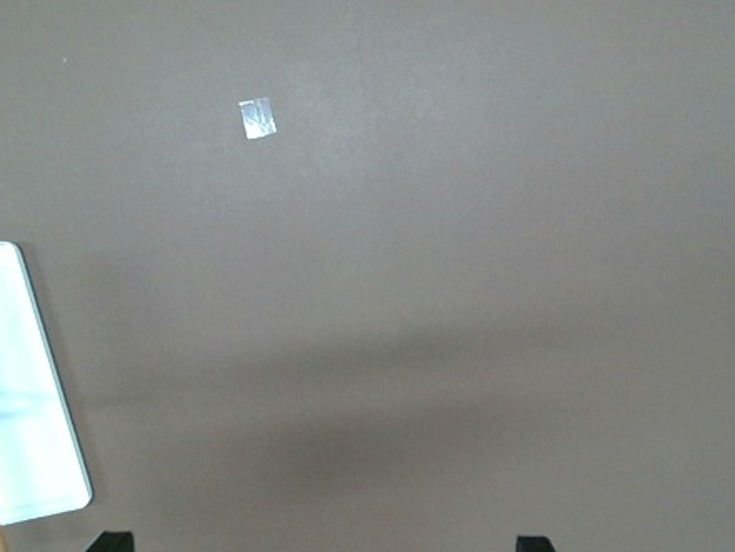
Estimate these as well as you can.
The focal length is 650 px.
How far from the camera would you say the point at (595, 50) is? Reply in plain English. Its depth is about 538mm.
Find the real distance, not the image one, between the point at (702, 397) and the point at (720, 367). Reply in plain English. ~31mm
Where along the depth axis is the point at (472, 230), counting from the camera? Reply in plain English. 552mm.
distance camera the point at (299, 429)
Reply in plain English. 567mm or so.
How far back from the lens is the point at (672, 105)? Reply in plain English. Depth: 545mm.
